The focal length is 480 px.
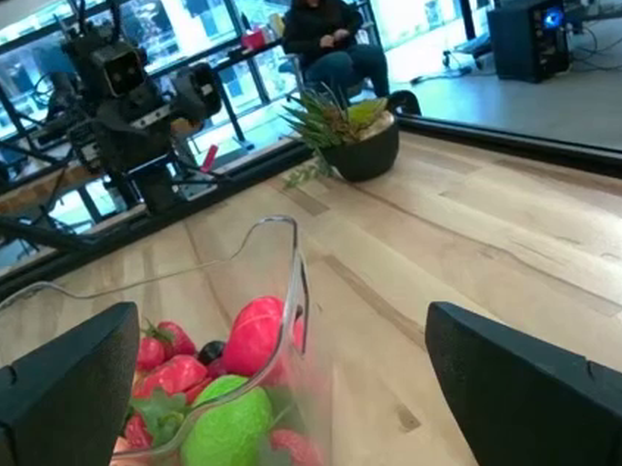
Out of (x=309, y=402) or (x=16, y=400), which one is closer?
(x=16, y=400)

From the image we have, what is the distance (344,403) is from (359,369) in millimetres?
30

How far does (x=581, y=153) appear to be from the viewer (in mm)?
464

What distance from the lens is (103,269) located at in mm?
640

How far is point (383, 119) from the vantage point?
0.599 m

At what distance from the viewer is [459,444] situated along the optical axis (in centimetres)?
25.9

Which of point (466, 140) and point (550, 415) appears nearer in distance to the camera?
point (550, 415)

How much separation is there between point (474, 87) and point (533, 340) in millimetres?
4011

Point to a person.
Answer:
[319, 31]

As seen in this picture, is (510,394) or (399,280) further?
(399,280)

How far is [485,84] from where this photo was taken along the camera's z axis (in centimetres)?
370.6

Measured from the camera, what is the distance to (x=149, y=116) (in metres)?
0.527

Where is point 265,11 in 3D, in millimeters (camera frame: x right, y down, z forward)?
(-353, -1678, 3631)

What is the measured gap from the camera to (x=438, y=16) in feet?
13.703

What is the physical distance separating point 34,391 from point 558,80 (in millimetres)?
3719

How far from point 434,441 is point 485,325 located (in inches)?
7.59

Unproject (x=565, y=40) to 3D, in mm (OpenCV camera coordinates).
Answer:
(1626, -1244, 3331)

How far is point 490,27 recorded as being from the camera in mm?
3526
